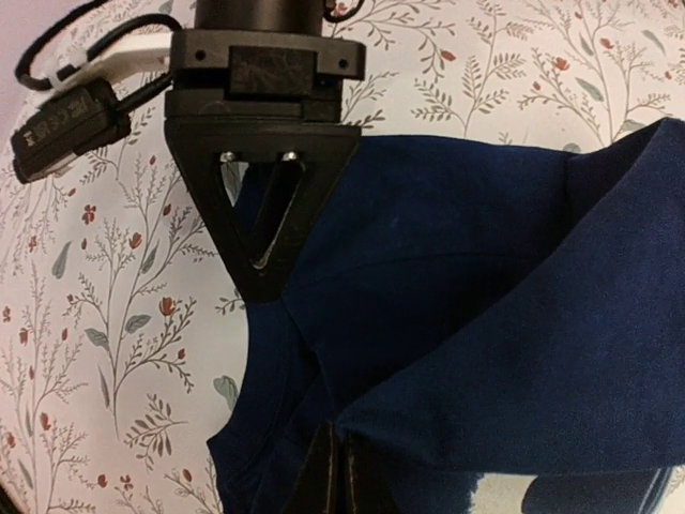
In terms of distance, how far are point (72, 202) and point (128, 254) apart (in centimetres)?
8.9

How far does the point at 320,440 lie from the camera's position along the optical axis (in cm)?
8.0

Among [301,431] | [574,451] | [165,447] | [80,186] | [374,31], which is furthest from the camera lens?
[80,186]

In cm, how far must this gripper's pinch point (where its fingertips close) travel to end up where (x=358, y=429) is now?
1.1

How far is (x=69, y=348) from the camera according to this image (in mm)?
211

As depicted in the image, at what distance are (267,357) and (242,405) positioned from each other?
30 mm

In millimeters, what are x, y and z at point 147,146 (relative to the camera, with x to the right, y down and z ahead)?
(-140, -77, 234)

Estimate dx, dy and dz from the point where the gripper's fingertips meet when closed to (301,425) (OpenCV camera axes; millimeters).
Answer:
(-19, 32, 70)

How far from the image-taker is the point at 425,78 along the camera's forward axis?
205 mm

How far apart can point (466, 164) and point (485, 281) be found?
60mm

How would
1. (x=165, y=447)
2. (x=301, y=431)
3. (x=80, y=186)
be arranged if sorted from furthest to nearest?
(x=80, y=186), (x=165, y=447), (x=301, y=431)

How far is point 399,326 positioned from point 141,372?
15.9 cm

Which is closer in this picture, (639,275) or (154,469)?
(639,275)

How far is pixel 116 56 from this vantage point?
10.6 centimetres

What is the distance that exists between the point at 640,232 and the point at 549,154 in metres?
0.104

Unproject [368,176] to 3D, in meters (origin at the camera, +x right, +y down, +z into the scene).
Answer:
(0.015, -0.039, 0.184)

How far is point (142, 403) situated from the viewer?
0.192 meters

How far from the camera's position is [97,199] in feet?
0.765

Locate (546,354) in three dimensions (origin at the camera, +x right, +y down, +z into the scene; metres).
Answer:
(0.055, 0.027, 0.083)

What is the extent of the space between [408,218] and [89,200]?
0.772 ft

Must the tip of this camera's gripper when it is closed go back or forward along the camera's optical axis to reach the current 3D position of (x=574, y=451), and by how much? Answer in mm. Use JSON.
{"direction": "back", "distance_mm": 19}

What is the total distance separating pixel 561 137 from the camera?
18.2cm

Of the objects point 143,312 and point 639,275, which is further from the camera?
point 143,312

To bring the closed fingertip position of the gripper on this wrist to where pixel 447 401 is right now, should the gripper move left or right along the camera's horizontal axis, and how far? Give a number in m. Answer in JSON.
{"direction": "right", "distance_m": 0.029}

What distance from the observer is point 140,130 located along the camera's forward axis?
23.9cm

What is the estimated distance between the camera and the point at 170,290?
0.204 m
